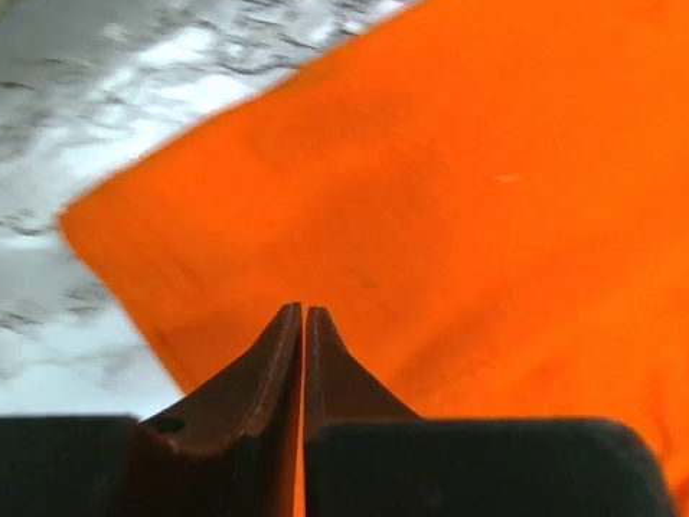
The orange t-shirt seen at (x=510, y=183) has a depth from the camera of 7.7 in.
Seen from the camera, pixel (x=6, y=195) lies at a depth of 7.7 in.
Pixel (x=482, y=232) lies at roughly 7.9 in from the camera.
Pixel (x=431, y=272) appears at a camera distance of 8.0 in.
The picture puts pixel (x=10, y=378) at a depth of 8.3 in.
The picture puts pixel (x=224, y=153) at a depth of 7.5 in.
